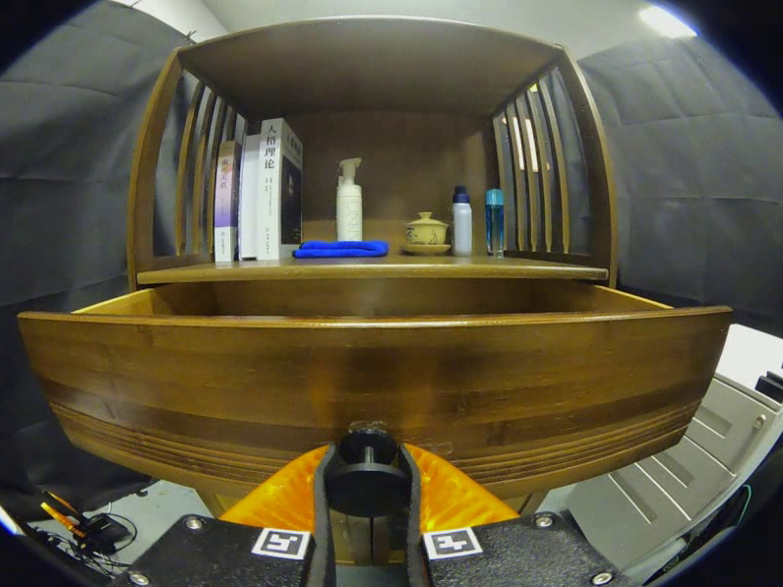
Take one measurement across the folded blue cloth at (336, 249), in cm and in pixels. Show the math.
True size ≈ 14.0 cm
Opposite edges: (296, 250), (387, 249)
Size in pixels = sqrt((387 - 296)^2 + (250 - 249)^2) = 91 px
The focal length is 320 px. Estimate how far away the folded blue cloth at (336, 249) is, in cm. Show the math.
Distance = focal length * true size / size in pixels = 320 * 14.0 / 91 = 49.2 cm
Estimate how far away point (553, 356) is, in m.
0.141
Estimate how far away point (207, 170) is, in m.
0.422
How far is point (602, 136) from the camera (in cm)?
24.1
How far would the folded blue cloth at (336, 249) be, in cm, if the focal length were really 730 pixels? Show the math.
Distance = focal length * true size / size in pixels = 730 * 14.0 / 91 = 112.3 cm
